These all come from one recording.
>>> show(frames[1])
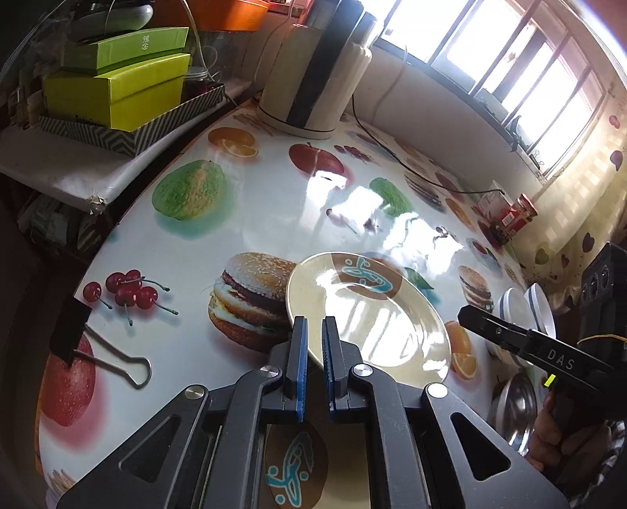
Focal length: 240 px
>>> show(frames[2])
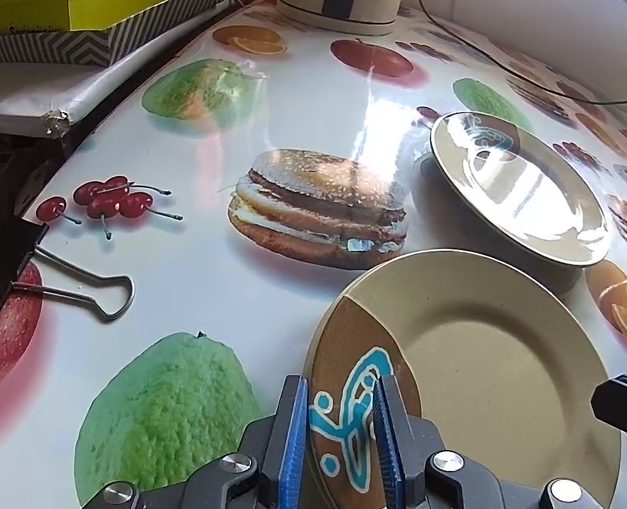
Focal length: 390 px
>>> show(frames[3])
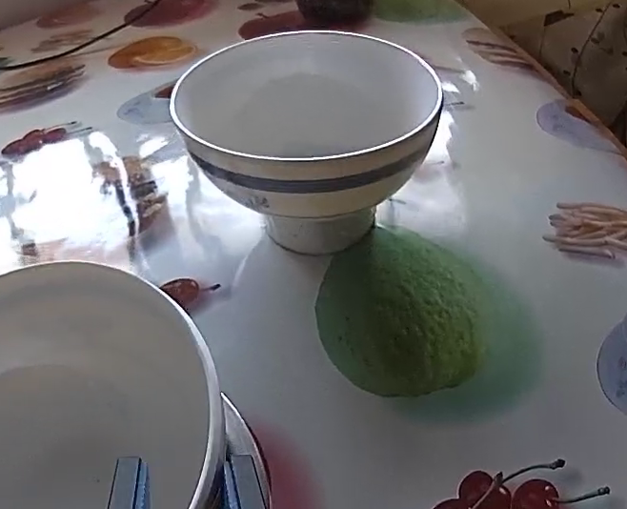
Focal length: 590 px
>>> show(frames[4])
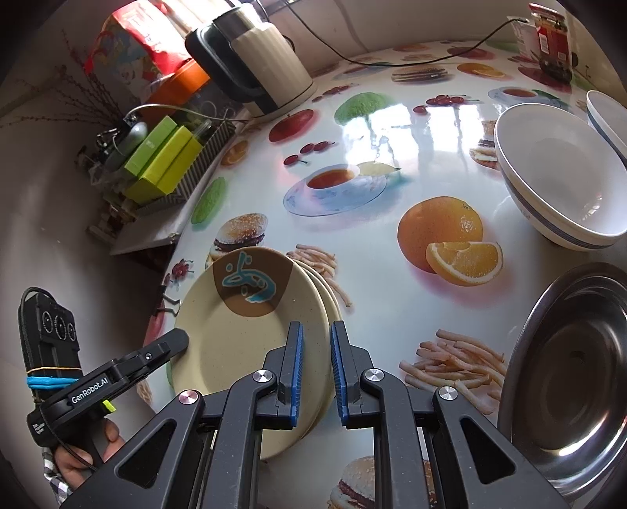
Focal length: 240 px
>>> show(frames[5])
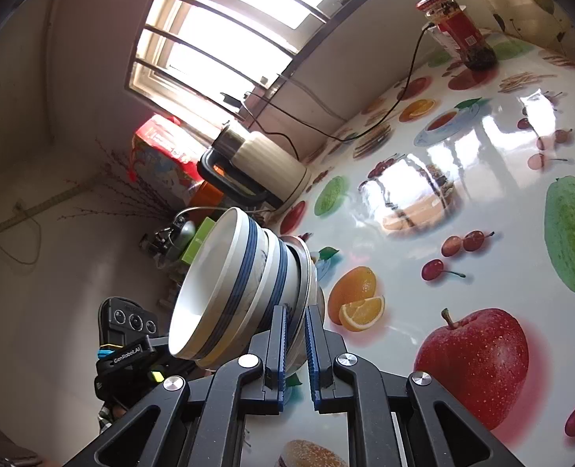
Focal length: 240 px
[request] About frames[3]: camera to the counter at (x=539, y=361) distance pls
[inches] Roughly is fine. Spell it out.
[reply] eight inches
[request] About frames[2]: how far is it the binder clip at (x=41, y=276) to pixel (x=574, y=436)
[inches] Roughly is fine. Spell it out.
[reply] ten inches
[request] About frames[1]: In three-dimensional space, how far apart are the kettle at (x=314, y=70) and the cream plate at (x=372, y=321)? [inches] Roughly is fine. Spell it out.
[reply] twelve inches
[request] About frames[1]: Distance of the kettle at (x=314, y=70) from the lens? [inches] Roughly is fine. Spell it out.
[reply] ten inches
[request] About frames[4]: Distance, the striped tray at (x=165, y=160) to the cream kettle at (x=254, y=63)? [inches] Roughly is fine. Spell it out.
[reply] ten inches
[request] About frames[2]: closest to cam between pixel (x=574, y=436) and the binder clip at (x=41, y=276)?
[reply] pixel (x=574, y=436)
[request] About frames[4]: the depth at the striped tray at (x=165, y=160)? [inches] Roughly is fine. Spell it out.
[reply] fifteen inches
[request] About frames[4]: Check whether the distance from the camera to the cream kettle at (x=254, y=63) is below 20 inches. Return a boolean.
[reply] true
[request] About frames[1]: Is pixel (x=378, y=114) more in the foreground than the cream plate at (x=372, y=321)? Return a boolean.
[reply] false
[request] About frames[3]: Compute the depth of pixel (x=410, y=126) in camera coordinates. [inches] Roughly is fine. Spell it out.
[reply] ten inches
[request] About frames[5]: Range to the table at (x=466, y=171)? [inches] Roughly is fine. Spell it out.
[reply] seven inches
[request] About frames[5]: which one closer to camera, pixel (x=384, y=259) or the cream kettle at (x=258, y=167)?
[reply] pixel (x=384, y=259)
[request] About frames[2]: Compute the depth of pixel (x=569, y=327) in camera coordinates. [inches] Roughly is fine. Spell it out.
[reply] six inches
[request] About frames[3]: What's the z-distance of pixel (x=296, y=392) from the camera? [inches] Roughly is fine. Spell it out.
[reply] eight inches
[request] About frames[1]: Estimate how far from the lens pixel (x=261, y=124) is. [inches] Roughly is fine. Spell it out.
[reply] thirteen inches
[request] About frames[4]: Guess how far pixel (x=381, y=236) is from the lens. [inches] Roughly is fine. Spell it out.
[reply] seven inches
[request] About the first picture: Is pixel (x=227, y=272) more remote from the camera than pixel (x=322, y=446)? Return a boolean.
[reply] true
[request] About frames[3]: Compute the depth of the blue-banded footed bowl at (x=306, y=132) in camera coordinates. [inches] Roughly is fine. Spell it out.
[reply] eleven inches
